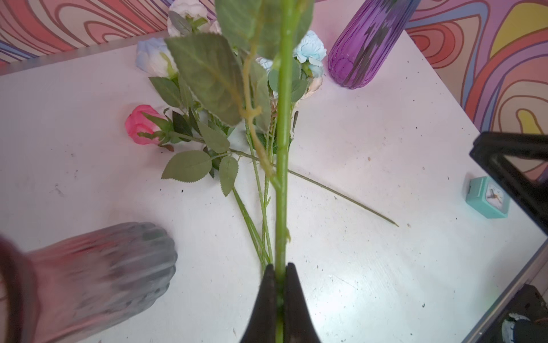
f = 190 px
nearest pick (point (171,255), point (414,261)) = point (171,255)
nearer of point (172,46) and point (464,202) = point (172,46)
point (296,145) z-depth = 36.3 cm
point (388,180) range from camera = 37.9 cm
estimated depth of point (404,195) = 37.7 cm
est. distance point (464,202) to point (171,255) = 55.2 cm
